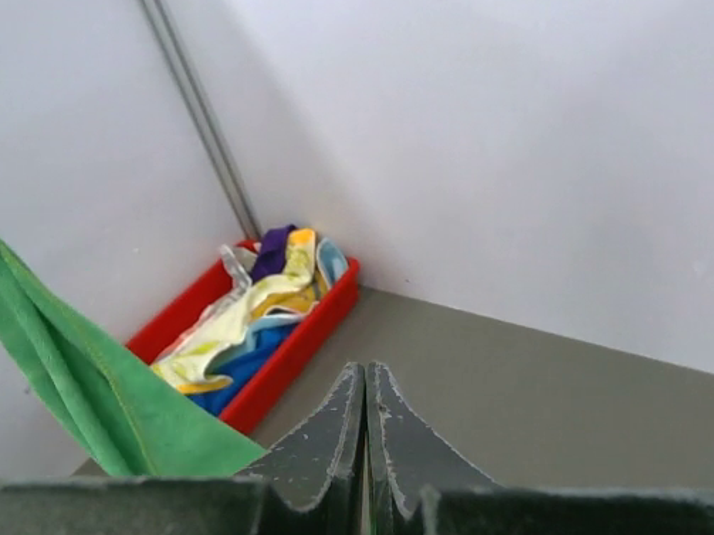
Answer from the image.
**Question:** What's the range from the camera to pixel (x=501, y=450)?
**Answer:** 68.7 cm

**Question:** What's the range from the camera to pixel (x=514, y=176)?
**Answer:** 70.3 cm

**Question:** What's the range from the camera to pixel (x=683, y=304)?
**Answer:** 66.5 cm

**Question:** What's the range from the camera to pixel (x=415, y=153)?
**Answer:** 77.5 cm

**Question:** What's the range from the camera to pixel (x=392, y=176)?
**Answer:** 82.6 cm

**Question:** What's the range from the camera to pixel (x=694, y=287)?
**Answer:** 64.3 cm

